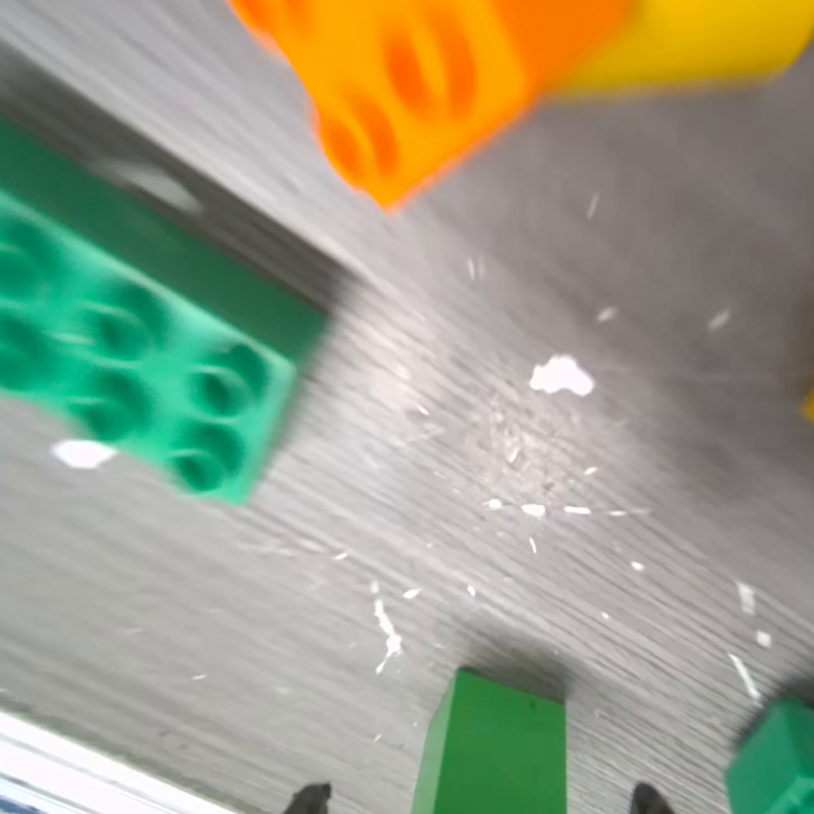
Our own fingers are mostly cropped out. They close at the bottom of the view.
Next target the orange brick at (418, 63): what gripper-frame move gets the fingertips there? Answer in a sentence.
It needs 8 mm left, 99 mm up and 9 mm forward.

Next target the studs-up green brick at (17, 265): what gripper-frame move gets the fingertips there? Answer in a sentence.
It needs 74 mm left, 78 mm up and 30 mm forward.

